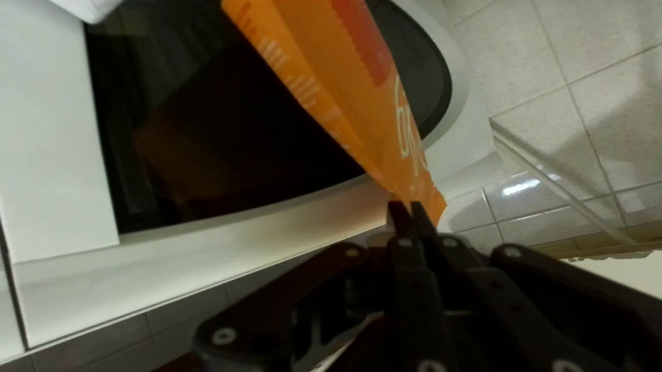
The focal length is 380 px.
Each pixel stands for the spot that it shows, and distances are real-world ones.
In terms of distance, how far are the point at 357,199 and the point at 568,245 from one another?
0.842ft

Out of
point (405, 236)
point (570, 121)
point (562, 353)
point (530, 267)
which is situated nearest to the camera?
point (562, 353)

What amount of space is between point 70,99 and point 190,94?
0.050 m

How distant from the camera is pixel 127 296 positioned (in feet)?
0.446

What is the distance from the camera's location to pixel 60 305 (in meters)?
0.122

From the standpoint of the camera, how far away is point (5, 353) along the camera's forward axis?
112 millimetres

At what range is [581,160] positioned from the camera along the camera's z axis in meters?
0.350

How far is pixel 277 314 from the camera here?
0.093m

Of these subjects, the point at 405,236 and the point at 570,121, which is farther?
the point at 570,121

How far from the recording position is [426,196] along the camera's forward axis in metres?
0.196

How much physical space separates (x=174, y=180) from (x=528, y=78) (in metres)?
0.342

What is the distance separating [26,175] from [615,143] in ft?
1.320

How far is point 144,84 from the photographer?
15.6cm

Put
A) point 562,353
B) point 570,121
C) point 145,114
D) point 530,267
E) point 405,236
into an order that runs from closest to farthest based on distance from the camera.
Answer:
point 562,353 → point 530,267 → point 405,236 → point 145,114 → point 570,121

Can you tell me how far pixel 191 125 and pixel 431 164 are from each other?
17.8 centimetres

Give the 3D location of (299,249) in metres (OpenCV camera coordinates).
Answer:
(-0.017, 0.031, 0.189)

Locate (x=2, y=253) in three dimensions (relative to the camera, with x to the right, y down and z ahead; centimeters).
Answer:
(-10.0, 2.0, 11.5)

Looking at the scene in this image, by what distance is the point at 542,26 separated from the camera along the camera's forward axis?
0.348 meters

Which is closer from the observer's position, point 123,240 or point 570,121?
point 123,240

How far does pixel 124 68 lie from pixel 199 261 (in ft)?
0.270

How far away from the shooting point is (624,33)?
311 mm

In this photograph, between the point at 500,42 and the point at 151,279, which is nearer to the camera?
the point at 151,279

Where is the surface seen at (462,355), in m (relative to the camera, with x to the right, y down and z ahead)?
(0.028, 0.036, 0.082)
